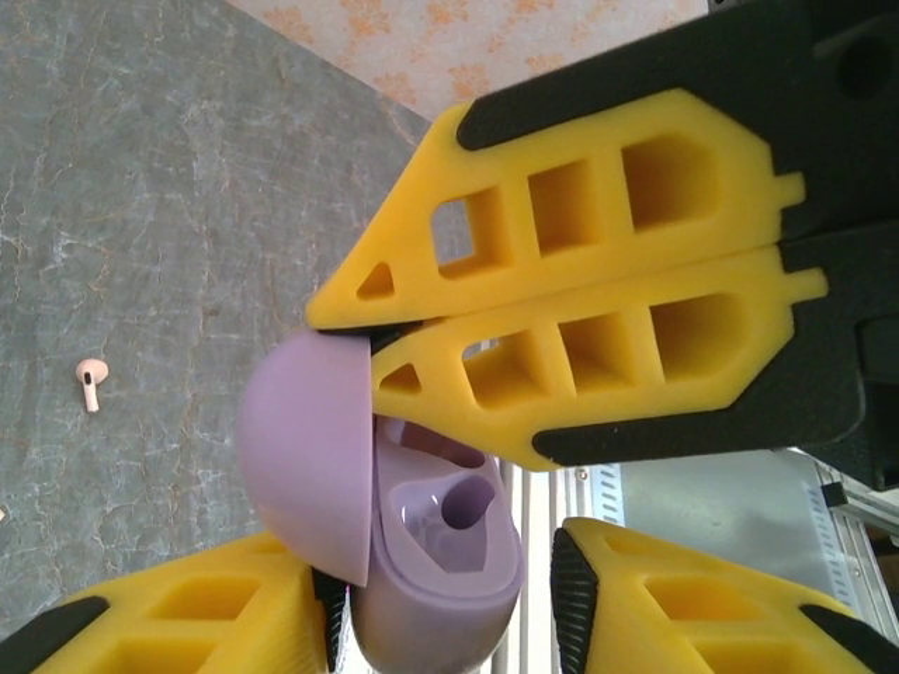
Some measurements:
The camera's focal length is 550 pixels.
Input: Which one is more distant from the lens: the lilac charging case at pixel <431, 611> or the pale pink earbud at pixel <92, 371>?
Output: Looks like the pale pink earbud.
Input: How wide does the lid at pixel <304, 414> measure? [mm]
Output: I'd say 17 mm.
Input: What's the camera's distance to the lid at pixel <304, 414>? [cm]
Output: The lid at pixel <304, 414> sits about 7.0 cm away.
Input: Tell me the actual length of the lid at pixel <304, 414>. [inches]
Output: It's about 1.2 in long.
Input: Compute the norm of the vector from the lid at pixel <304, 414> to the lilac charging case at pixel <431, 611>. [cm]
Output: I'd say 2.9 cm.
